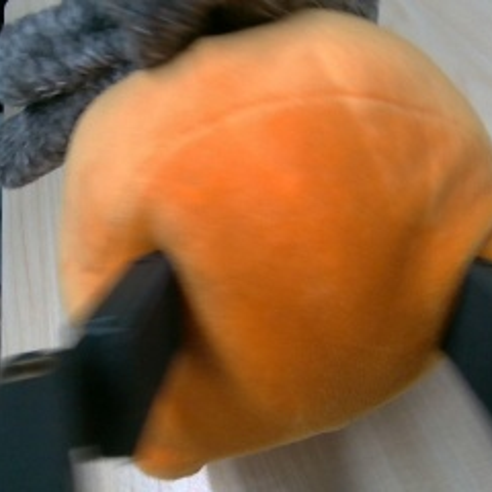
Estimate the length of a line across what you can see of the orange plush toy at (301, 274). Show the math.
Actual size ≈ 8.5 cm
Endpoints: (199, 39), (362, 413)
Size in the image = √((362 − 199)² + (413 − 39)²) = 408 px
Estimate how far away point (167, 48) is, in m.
0.09
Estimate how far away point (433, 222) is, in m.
0.08
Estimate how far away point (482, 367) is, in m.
0.08
